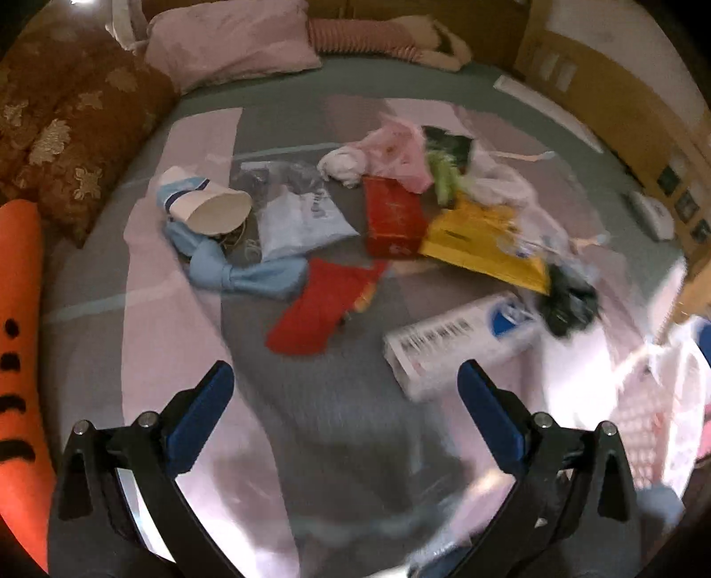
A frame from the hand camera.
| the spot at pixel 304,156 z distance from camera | 0.318 m |
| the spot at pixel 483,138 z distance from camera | 0.404 m |
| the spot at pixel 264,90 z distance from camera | 0.450 m |
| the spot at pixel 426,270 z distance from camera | 0.243 m |
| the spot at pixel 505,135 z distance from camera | 0.425 m |
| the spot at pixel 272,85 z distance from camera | 0.469 m |
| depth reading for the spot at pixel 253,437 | 0.161 m |
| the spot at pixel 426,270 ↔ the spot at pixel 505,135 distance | 0.429 m |
